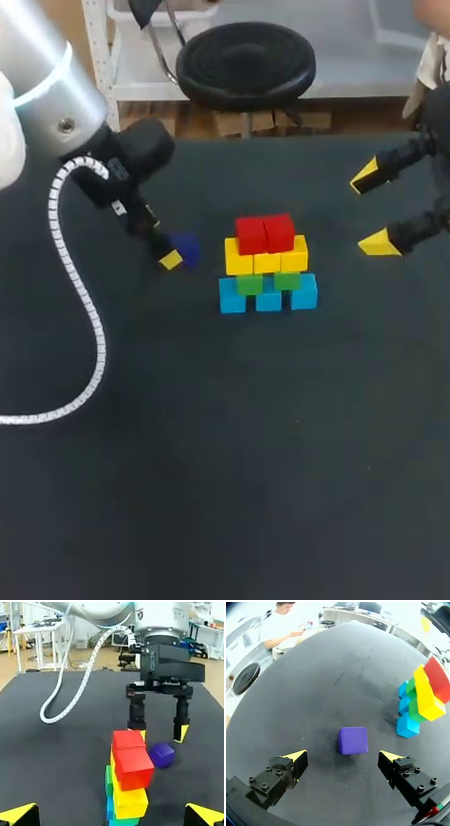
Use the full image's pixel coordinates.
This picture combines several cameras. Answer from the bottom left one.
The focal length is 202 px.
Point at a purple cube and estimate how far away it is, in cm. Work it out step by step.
Position in the image: (162, 753)
Opposite edges: (157, 743), (168, 766)
Size in pixels = √((168 - 157)² + (766 - 743)²) = 25 px
Actual size ≈ 4.5 cm
Distance = focal length × actual size / size in pixels = 202 × 4.5 / 25 = 36.4 cm
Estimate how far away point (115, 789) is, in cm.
20.8
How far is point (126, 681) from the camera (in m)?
0.63
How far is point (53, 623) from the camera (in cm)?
204.9
